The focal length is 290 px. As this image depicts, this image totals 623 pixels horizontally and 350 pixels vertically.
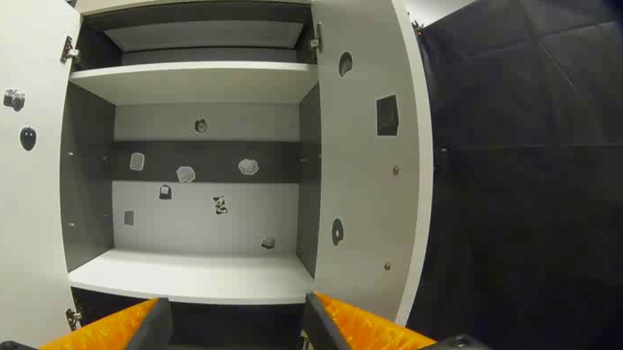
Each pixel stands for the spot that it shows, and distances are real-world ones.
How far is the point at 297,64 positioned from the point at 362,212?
31.9 cm

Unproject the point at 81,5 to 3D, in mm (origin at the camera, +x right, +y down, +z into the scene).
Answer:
(-413, -390, 325)

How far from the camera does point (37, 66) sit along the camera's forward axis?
0.821ft

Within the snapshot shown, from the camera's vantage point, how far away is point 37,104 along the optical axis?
0.269 metres

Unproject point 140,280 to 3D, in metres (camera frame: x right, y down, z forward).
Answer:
(-0.318, 0.240, 0.447)

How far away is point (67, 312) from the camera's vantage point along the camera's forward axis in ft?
1.069

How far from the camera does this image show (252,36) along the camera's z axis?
616 mm

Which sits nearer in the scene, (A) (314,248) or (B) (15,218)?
(B) (15,218)

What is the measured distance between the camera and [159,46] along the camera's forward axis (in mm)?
608

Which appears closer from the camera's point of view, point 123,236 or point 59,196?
point 59,196

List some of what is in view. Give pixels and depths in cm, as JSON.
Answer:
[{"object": "white shoe cabinet", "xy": [196, 84], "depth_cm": 52.4}]

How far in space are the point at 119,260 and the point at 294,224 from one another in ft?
1.499

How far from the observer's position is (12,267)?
0.205m

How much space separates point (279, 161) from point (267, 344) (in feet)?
1.683

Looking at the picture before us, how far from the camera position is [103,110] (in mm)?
542

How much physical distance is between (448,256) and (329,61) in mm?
953

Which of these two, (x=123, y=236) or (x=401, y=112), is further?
(x=123, y=236)

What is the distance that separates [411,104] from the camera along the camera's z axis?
228 millimetres
